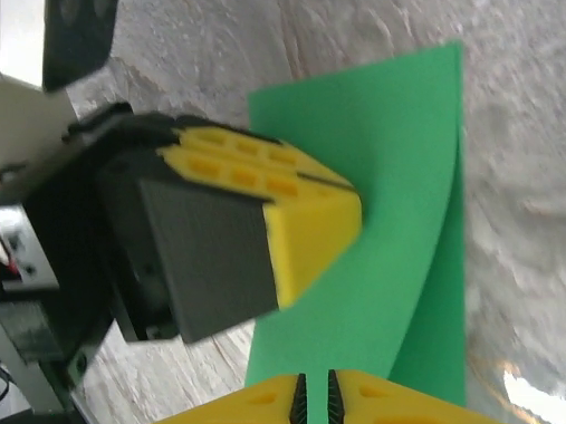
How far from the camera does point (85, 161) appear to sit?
0.412 ft

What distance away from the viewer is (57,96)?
15.1 cm

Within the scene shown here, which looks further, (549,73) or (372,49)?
(372,49)

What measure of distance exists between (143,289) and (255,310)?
0.037m

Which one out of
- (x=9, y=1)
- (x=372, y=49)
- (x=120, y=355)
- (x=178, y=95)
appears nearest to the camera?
(x=9, y=1)

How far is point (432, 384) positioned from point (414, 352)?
1.2cm

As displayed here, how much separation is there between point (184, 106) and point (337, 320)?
13.9 cm

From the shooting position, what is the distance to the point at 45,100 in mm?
145

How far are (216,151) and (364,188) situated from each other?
0.052 m

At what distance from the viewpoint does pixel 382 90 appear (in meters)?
0.142

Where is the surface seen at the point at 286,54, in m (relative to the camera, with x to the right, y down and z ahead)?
(0.002, -0.062, 0.173)

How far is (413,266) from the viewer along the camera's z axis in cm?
14.0

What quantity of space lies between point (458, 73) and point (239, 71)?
4.09 inches

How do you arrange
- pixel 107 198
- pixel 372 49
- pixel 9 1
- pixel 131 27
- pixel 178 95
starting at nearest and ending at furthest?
pixel 9 1 → pixel 107 198 → pixel 372 49 → pixel 178 95 → pixel 131 27

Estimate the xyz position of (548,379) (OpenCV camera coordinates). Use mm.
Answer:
(73, 46, 112)

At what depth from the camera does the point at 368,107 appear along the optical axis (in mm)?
147

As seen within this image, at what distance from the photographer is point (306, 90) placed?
0.550 feet

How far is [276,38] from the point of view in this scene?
0.580 ft

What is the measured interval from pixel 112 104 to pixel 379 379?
15.1cm

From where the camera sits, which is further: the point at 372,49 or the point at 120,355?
the point at 120,355

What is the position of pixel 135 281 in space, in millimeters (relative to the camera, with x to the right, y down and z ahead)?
(-46, 22, 139)

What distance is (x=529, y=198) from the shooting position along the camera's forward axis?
0.365ft
